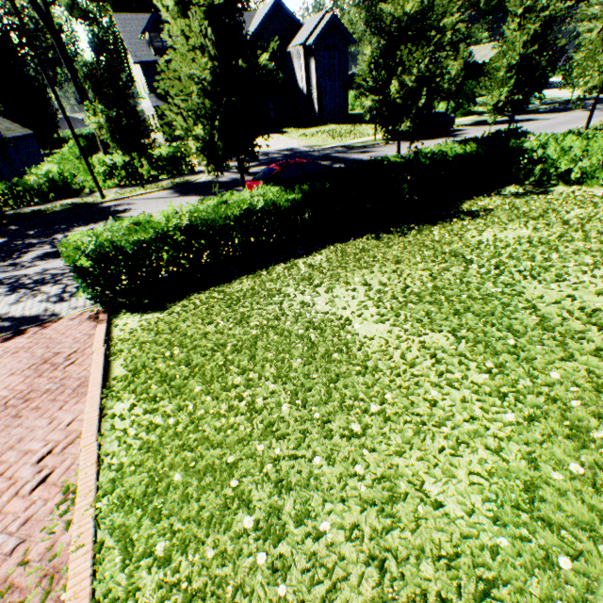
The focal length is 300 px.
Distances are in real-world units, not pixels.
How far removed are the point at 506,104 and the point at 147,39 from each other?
108ft

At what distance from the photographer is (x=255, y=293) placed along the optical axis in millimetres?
6715

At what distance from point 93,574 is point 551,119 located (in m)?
36.3

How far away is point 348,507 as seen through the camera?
2.64m

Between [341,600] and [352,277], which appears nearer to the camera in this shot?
[341,600]

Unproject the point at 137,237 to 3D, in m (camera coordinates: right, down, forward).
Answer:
(-3.75, -1.45, 6.87)

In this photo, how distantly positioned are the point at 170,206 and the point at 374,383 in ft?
22.0

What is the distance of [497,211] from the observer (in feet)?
29.3

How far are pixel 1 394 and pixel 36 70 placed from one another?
8603 centimetres

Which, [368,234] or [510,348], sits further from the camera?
[368,234]

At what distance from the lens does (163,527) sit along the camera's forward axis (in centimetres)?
272

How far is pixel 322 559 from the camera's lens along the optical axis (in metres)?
2.34

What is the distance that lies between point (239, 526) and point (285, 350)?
2.37 metres

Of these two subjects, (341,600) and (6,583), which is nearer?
(341,600)

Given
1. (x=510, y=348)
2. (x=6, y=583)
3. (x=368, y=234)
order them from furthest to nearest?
(x=368, y=234)
(x=510, y=348)
(x=6, y=583)

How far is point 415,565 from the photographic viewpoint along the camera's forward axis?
6.72ft

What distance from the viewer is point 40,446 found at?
3893 millimetres

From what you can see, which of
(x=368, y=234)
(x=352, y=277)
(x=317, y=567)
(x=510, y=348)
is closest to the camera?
(x=317, y=567)

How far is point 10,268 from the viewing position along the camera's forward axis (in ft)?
33.8

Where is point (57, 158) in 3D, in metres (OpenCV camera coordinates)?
(-20.21, -11.84, 25.02)

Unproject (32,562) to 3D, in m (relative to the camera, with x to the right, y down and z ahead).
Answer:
(-2.40, 2.33, 2.69)

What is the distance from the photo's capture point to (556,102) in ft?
112

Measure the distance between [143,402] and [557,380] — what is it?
5091 mm
